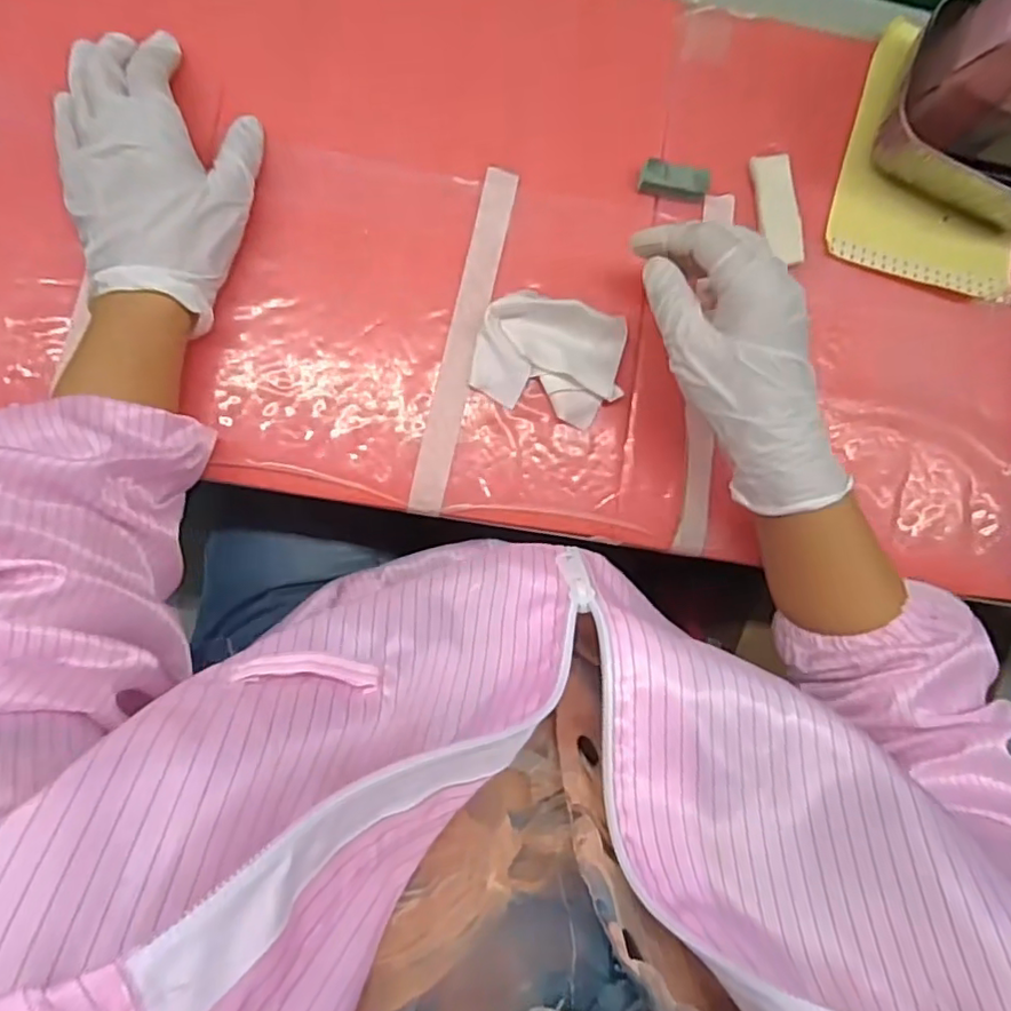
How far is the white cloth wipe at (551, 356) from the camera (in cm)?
38.3
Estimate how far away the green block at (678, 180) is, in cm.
40.0
